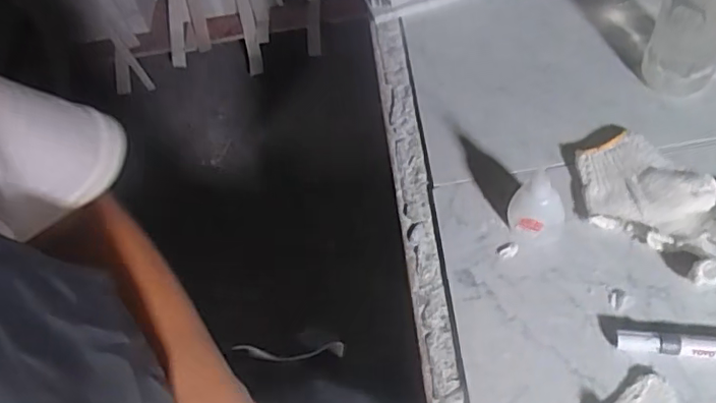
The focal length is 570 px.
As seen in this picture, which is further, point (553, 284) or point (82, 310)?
point (553, 284)

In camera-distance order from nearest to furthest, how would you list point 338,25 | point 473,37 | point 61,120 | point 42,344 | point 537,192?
point 42,344
point 61,120
point 537,192
point 473,37
point 338,25

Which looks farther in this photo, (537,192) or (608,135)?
(608,135)

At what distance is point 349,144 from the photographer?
5.682 ft

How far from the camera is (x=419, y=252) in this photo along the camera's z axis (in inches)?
19.82

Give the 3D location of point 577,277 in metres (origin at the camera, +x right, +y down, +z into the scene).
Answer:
(0.179, 0.062, 0.451)

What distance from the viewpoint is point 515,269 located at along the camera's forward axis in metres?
0.465

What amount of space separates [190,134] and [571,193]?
4.678 feet

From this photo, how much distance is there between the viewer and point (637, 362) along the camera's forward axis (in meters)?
0.406

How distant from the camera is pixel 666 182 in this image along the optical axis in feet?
1.515

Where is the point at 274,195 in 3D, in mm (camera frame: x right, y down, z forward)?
(-242, -19, 1706)

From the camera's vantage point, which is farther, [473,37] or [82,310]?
[473,37]

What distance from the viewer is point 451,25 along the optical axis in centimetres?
64.4

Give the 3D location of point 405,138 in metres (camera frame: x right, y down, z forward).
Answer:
(0.049, -0.065, 0.583)

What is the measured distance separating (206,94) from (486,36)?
127.2cm

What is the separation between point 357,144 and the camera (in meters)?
1.732

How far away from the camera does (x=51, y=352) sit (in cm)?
23.0

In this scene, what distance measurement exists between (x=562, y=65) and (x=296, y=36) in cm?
119.4

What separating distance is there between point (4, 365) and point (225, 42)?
5.343 ft

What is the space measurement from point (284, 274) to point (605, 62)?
1.265 metres

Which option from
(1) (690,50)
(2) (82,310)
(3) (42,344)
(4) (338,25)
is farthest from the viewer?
(4) (338,25)

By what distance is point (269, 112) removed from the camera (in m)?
1.755

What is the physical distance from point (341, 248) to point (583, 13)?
1.182m
